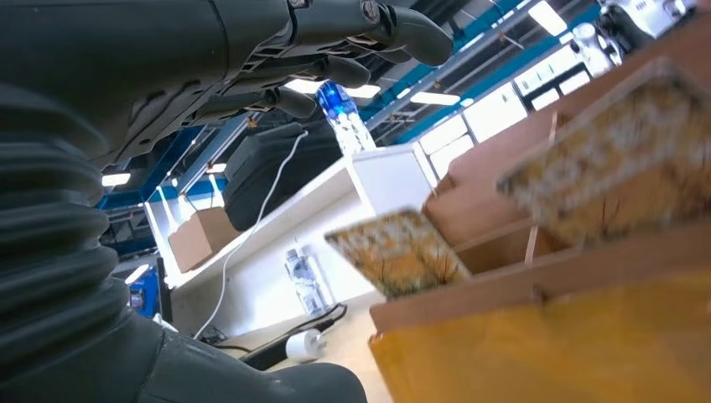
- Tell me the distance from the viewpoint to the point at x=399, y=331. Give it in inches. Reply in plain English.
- The distance from the camera to the point at x=399, y=331 is 7.1 inches.
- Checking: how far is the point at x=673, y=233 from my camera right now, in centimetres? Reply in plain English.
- The camera is separated from the point at x=673, y=233 by 10.1 centimetres.
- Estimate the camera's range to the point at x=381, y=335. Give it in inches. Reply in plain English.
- The z-distance from the camera to the point at x=381, y=335 is 7.4 inches.
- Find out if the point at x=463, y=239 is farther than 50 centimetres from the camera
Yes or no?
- no
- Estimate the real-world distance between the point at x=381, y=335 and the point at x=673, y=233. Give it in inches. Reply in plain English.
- Going straight from the point at x=381, y=335 to the point at x=673, y=233 covers 5.1 inches.
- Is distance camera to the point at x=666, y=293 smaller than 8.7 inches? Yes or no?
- yes
